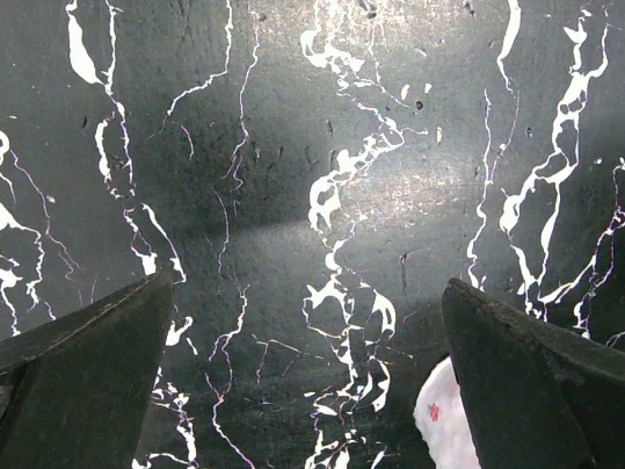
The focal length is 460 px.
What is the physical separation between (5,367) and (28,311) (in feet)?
0.558

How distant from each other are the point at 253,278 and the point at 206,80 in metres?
0.098

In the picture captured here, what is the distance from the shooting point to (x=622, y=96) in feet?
0.792

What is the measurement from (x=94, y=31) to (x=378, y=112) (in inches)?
5.12

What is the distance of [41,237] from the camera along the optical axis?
209 millimetres

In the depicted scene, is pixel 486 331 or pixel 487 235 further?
pixel 487 235

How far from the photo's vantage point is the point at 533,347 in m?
0.089

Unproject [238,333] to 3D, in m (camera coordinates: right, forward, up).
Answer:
(-0.040, 0.244, -0.053)

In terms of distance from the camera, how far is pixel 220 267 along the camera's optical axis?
23.0 cm

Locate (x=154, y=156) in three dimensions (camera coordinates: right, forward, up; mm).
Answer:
(-72, 207, 36)

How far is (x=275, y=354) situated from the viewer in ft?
0.826

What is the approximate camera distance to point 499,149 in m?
0.238

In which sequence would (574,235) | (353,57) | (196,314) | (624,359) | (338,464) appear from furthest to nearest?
(338,464) → (574,235) → (196,314) → (353,57) → (624,359)

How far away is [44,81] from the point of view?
0.190 meters

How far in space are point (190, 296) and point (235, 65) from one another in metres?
0.115

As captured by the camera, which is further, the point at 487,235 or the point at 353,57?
the point at 487,235

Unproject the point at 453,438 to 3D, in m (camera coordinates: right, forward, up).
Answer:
(0.075, 0.241, -0.108)

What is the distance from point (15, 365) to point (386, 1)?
0.200 metres

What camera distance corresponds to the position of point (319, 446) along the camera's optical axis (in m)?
0.278

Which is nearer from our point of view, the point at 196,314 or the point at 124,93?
the point at 124,93

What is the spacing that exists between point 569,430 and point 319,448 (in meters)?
0.229

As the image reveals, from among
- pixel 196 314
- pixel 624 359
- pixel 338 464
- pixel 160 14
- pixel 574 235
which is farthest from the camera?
pixel 338 464

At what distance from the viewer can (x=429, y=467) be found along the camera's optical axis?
0.301m
